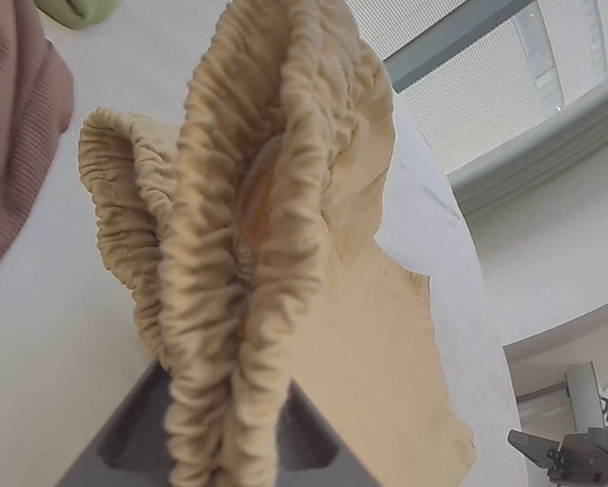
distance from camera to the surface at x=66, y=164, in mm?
134 millimeters
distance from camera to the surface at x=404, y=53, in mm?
1323 millimeters
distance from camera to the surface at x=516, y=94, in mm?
1462 millimeters
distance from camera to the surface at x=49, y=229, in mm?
121 millimeters
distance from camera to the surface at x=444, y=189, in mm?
1210 millimeters
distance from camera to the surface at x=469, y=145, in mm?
1703 millimeters
